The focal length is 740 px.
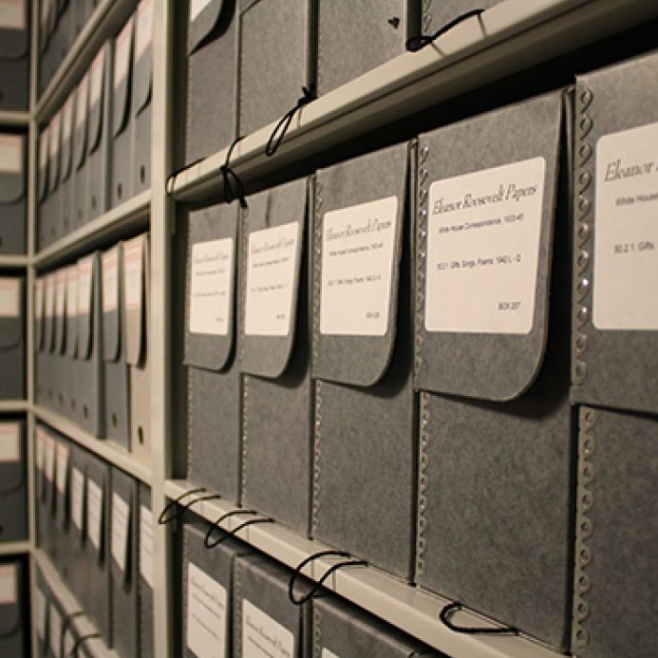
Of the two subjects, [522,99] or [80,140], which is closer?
[522,99]

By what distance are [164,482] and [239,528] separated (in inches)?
10.8

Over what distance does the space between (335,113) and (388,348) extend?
24 centimetres

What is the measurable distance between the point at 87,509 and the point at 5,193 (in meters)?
1.08

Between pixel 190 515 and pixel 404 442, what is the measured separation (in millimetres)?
592

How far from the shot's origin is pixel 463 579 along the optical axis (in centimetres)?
58

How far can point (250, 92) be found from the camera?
889 millimetres

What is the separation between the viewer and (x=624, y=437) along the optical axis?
459 mm

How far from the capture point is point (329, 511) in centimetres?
75

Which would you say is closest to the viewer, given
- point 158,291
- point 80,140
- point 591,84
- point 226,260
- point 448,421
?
point 591,84

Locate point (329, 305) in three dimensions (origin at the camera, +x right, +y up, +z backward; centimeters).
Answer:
(0, 2, -74)

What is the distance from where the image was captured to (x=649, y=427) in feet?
1.46

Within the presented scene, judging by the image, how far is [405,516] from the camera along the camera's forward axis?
644mm

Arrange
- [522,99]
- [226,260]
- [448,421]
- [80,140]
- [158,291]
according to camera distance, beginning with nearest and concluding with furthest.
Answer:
1. [448,421]
2. [522,99]
3. [226,260]
4. [158,291]
5. [80,140]

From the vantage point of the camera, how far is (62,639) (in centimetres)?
171

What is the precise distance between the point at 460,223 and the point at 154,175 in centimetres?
70

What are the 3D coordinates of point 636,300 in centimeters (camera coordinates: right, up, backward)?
(19, 2, -44)

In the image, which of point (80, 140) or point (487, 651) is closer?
point (487, 651)

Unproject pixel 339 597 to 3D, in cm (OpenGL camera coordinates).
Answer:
(1, -28, -76)

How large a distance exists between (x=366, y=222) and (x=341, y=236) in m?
0.05

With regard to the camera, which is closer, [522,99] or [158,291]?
[522,99]

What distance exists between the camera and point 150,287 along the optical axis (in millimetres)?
1208

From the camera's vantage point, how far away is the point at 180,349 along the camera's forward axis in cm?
114
